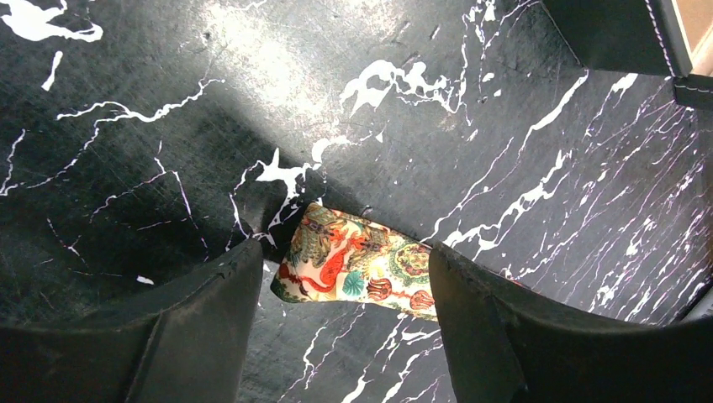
For a grab at the centre of this view, which way should the robot correct to get the compartmented box at pixel (646, 37), right or left?
A) left
B) right
B
If a hand at the photo's centre reaches for the compartmented box at pixel (646, 37), does it go right or left?
A) right
B) left
A
